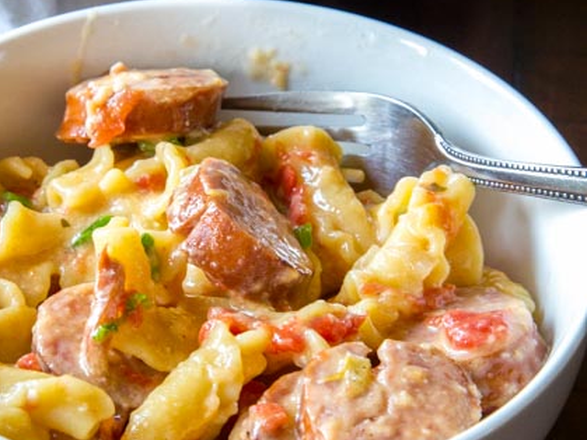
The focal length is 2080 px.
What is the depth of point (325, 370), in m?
0.41
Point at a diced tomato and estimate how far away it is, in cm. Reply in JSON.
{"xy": [472, 328], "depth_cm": 41.8}
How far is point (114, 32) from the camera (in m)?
0.48
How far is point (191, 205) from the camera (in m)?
0.44
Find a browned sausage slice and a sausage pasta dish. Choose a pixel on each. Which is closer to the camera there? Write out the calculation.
Browned sausage slice: pixel (381, 405), depth ~ 39.8 cm
Sausage pasta dish: pixel (213, 299), depth ~ 43.9 cm
Comparison: 39.8 < 43.9
Closer: browned sausage slice
